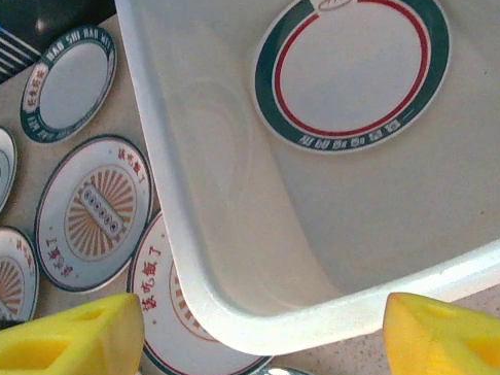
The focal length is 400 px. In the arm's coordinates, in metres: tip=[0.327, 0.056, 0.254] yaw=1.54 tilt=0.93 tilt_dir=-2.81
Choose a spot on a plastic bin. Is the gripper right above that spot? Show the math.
Plastic bin: pixel (294, 242)
Where the gripper would land: (337, 319)
Error right in the image ~ -0.073 m
Error up in the image ~ 0.063 m
Image right, in the arm's axes = (cos(yaw), sin(yaw)) = (cos(1.54), sin(1.54)) = (0.031, 1.000)
Image up, in the arm's axes = (-sin(yaw), cos(yaw)) = (-1.000, 0.031)
Move = error right * image right + error up * image up = -0.073 * (0.031, 1.000) + 0.063 * (-1.000, 0.031) = (-0.065, -0.071) m
Goal = tip + move = (0.327, 0.056) + (-0.065, -0.071) = (0.262, -0.015) m
Length of the move = sqrt((-0.065)**2 + (-0.071)**2) = 0.096 m
Lined up (within 0.02 m)? 0.096 >= 0.02, so no
